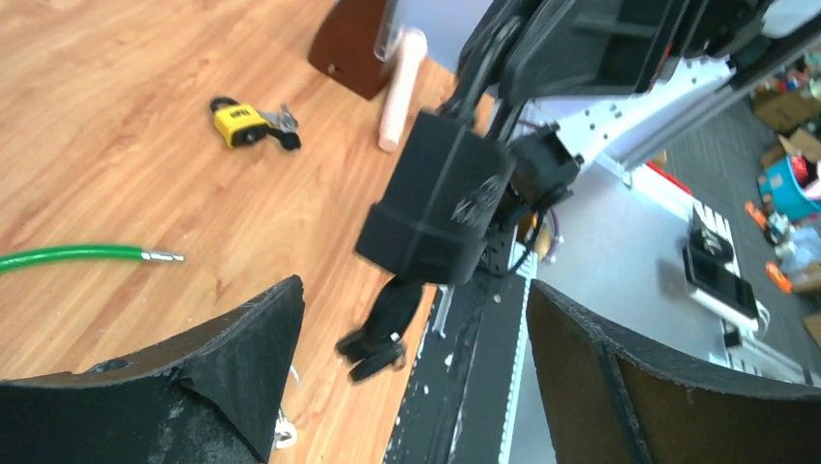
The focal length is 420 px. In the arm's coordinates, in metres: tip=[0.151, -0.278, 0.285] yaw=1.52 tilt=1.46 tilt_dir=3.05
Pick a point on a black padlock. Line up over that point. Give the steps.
Black padlock: pixel (423, 234)
Spot straight below the gripper: (414, 284)
Error right in the picture ≈ -0.014 m, ignoring height (the point only appears right of the landing spot because of the viewpoint)
Error up in the picture ≈ -0.005 m, ignoring height (the point only appears above the landing spot because of the viewpoint)
Picture right, in the arm's axes = (cos(yaw), sin(yaw)) = (cos(1.52), sin(1.52)) = (0.051, 0.999)
Picture up, in the arm's axes = (-sin(yaw), cos(yaw)) = (-0.999, 0.051)
Move = error right × picture right + error up × picture up = -0.014 × (0.051, 0.999) + (-0.005) × (-0.999, 0.051) = (0.004, -0.014) m
Target = tip + move = (0.151, -0.278) + (0.004, -0.014) = (0.155, -0.292) m
Distance to move = √(0.004² + (-0.014)²) = 0.015 m
Lined up before the move (within 0.02 m)? 0.015 < 0.02, so yes
